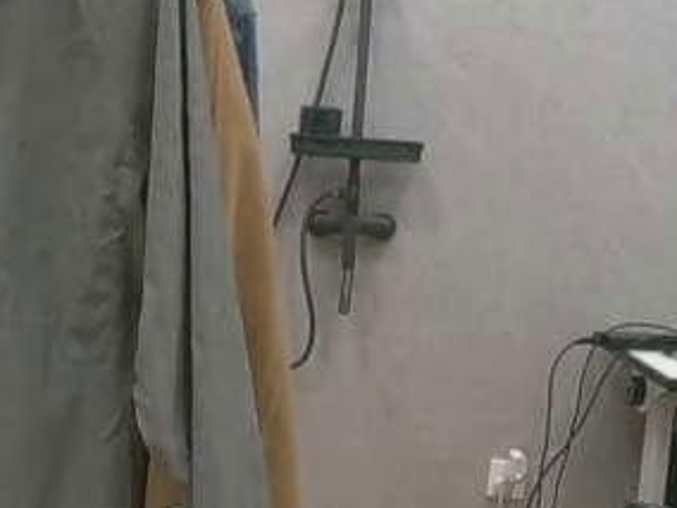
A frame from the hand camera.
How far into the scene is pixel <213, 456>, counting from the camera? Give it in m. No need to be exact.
About 0.6 m from the camera.
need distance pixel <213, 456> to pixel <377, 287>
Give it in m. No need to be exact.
I'd say 1.5 m.
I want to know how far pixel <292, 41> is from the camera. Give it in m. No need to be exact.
I'd say 2.1 m.
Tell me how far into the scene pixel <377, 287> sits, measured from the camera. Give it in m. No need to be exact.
Around 2.1 m.
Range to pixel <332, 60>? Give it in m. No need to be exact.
Estimated at 2.1 m.
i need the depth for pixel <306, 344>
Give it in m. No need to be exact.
2.1 m or so.
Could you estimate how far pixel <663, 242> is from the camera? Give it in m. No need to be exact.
I'd estimate 2.1 m.
